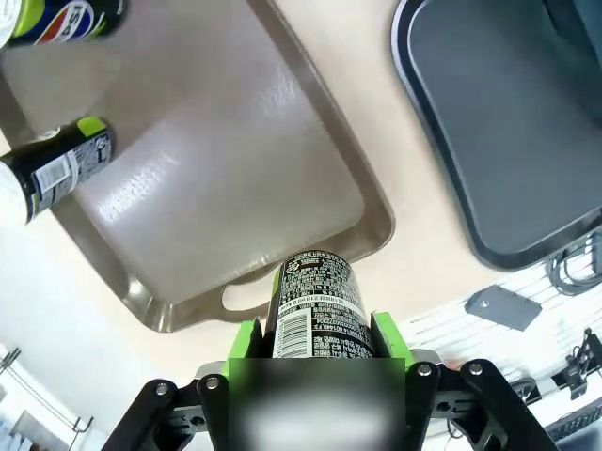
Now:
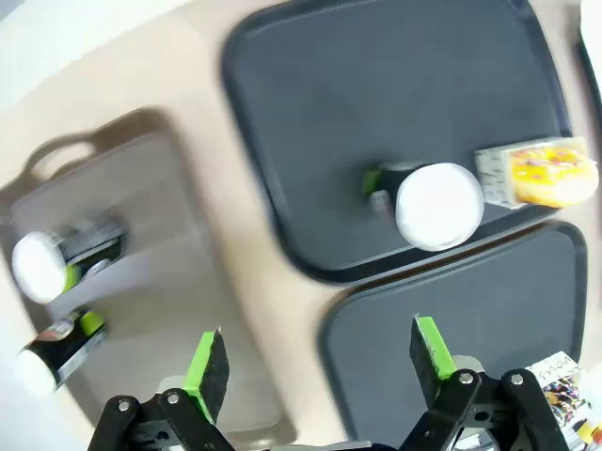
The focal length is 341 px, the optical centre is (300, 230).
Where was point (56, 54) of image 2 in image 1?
out of view
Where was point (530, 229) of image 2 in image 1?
out of view
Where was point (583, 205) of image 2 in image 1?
out of view
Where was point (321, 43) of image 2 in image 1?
out of view
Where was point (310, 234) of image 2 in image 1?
out of view
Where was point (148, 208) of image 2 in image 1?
out of view
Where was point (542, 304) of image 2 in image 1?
out of view
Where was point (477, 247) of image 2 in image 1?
out of view
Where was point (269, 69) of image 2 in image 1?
out of view
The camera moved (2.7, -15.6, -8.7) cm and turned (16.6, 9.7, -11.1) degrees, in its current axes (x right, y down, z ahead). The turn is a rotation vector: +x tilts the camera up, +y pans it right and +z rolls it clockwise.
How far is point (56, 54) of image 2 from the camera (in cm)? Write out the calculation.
Same point in image 1: out of view, so can't triangulate
Depth ≈ 27.2 cm
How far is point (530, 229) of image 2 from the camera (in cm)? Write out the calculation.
Same point in image 1: out of view, so can't triangulate
Depth ≈ 31.1 cm
